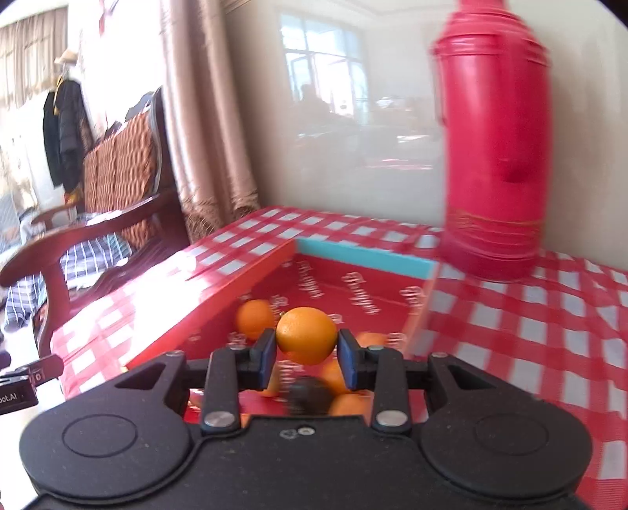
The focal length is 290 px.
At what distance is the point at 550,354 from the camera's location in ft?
0.621

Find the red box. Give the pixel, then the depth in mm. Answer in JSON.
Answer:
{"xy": [220, 298], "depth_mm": 260}

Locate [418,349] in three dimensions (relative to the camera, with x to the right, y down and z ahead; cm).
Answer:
(9.9, 7.4, 24.0)

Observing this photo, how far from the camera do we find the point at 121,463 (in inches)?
1.42

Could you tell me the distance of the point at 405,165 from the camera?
45.9 cm

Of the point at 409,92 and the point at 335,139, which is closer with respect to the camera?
the point at 409,92

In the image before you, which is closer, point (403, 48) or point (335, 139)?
point (403, 48)

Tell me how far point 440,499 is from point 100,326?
16.65 inches

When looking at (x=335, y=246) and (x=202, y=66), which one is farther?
(x=202, y=66)

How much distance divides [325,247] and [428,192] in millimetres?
249

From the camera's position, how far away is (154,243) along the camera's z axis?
0.769 m

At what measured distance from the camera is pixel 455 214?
0.321 metres

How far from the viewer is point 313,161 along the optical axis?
57.5 cm

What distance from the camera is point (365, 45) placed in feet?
1.279

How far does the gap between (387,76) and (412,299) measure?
36.9 centimetres

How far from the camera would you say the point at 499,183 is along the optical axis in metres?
0.253

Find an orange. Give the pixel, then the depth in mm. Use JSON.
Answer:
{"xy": [306, 334], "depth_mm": 124}

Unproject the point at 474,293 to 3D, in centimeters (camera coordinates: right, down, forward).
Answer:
(18.6, 3.1, 28.8)

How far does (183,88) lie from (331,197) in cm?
41.5

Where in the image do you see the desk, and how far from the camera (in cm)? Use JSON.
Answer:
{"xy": [530, 334], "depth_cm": 21.8}
